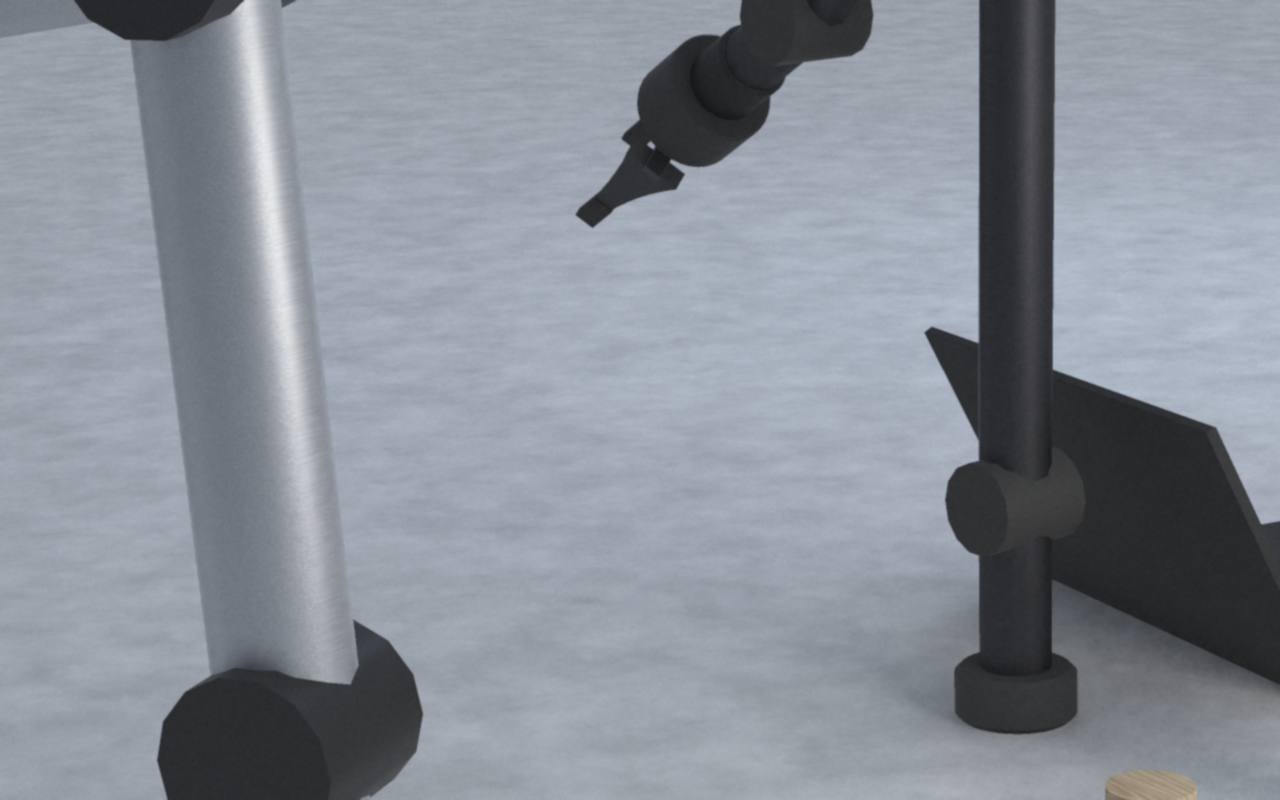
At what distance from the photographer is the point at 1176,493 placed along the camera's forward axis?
208.8 centimetres

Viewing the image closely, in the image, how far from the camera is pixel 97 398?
3062 mm

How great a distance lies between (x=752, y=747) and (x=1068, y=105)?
2.81 meters

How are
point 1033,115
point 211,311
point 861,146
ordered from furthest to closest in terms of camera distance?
point 861,146
point 1033,115
point 211,311

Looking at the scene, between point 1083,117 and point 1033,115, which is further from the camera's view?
point 1083,117

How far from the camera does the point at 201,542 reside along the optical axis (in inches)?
65.39

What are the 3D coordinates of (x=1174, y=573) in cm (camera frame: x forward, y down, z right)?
(217.4, 11.9, 36.7)

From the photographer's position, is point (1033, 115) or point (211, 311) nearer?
point (211, 311)

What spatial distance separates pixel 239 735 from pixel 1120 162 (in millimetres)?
2737

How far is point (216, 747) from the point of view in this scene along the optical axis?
1659 millimetres

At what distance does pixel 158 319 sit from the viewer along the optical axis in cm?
341.6

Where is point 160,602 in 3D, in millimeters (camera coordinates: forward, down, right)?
(2398, 153, -363)

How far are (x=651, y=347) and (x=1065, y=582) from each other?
3.002ft

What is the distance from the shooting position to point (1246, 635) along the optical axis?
2.13 meters

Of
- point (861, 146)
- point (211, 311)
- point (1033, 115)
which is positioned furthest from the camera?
point (861, 146)

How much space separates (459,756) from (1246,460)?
929 millimetres

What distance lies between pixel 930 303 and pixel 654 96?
3.863ft

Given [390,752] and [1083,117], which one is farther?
[1083,117]

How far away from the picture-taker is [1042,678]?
205.2 centimetres

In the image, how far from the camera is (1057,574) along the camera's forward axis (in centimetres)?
237.1

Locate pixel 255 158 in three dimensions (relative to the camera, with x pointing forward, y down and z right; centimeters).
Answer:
(160.8, -12.3, -19.5)

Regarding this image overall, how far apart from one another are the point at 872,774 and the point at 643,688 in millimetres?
231

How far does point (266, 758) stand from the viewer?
1649 millimetres
